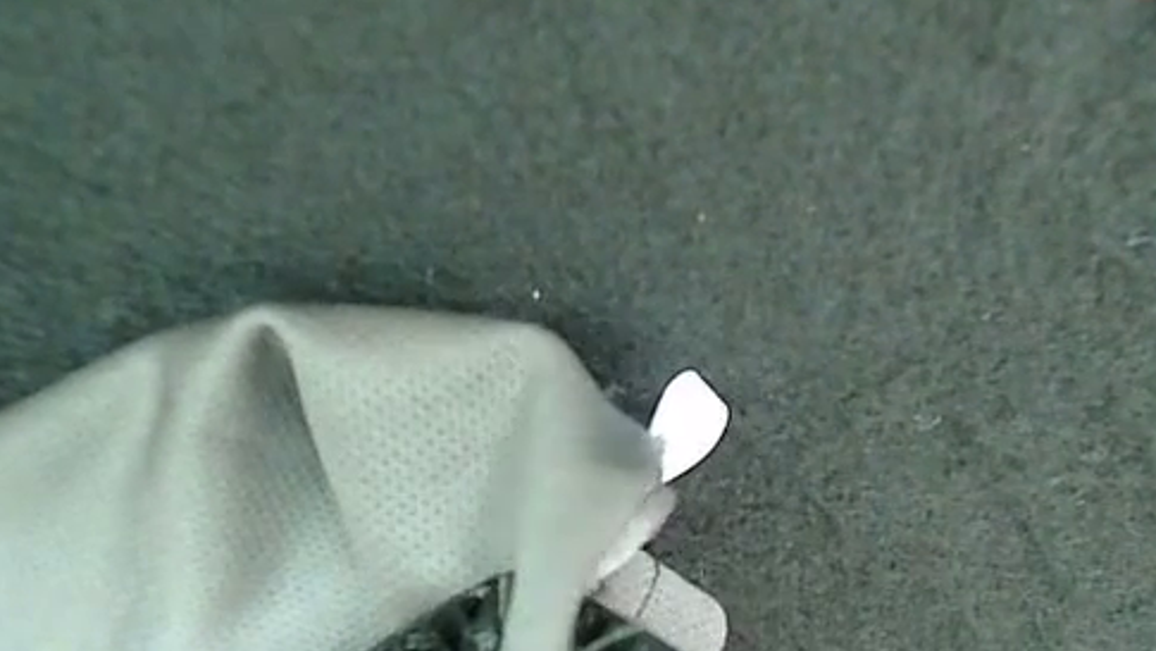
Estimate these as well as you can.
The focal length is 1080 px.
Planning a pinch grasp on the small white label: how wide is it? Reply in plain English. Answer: The real width of the small white label is roughly 11mm.
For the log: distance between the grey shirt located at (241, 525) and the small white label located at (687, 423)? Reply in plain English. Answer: The distance separating the grey shirt and the small white label is roughly 63mm.
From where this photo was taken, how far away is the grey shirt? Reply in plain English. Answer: The depth of the grey shirt is 149mm.
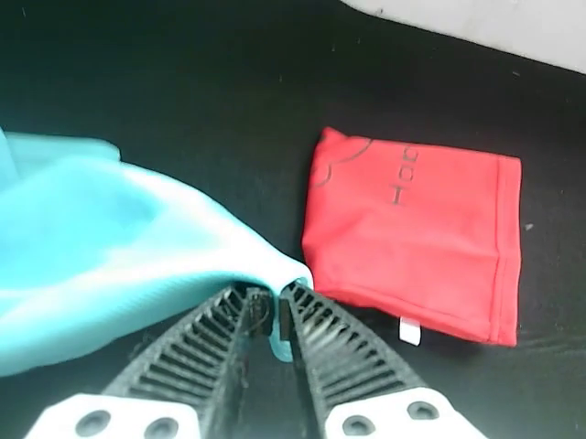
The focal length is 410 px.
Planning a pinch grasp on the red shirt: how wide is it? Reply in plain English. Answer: The real width of the red shirt is roughly 155mm.
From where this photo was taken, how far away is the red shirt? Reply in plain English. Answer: The depth of the red shirt is 290mm.
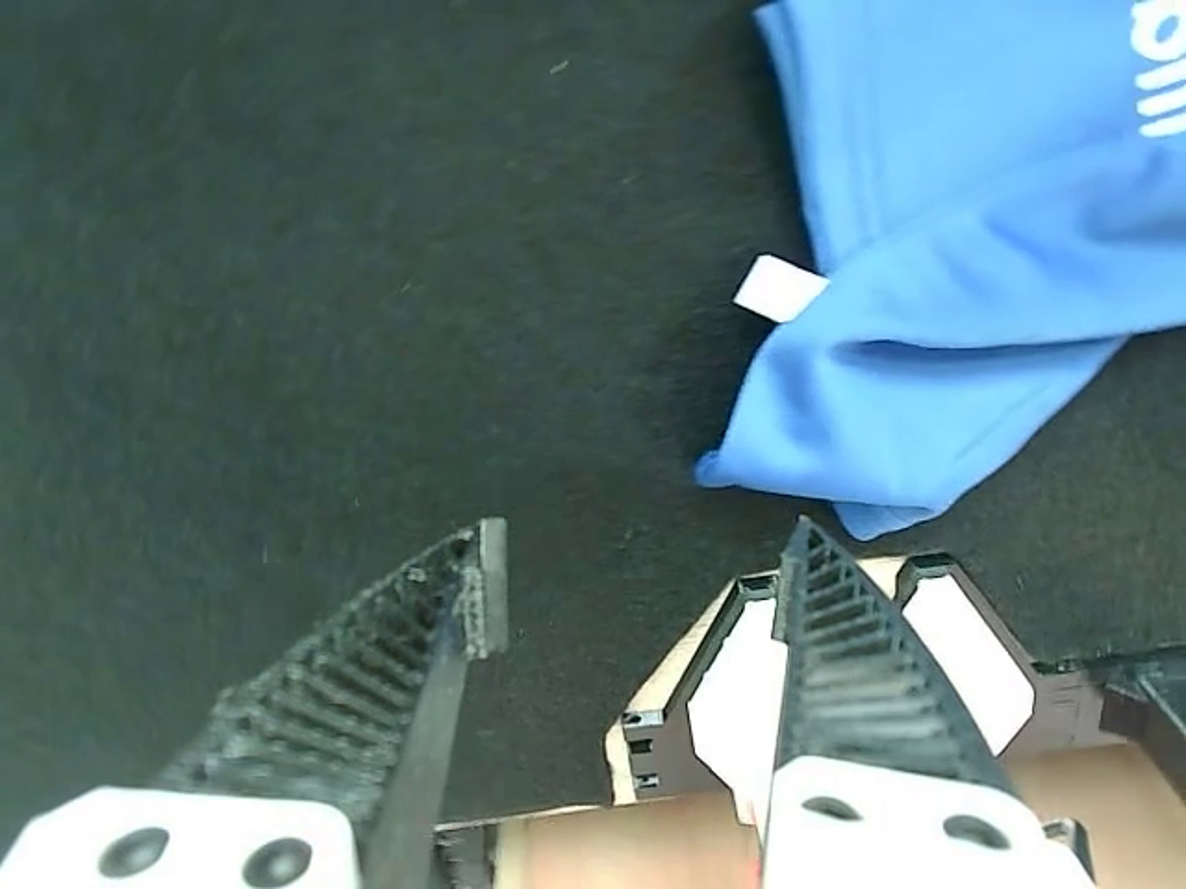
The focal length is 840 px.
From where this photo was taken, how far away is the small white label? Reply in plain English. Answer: The depth of the small white label is 233mm.
